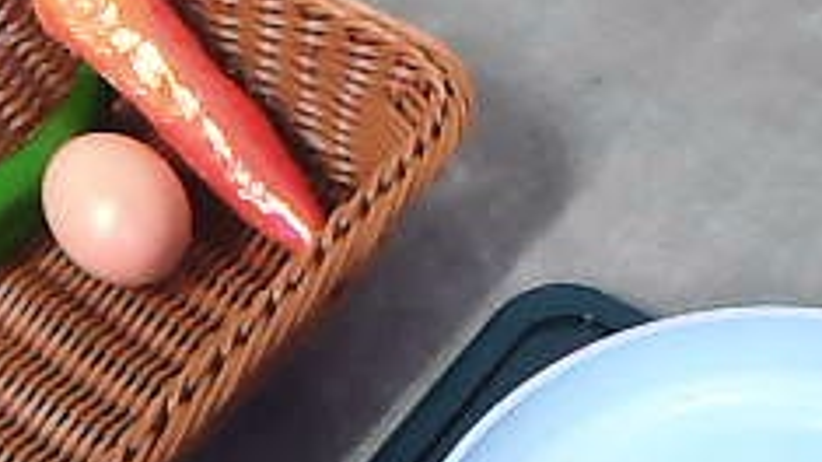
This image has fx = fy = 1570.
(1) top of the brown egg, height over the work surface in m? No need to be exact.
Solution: 0.06 metres
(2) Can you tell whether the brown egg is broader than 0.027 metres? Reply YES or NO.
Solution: YES
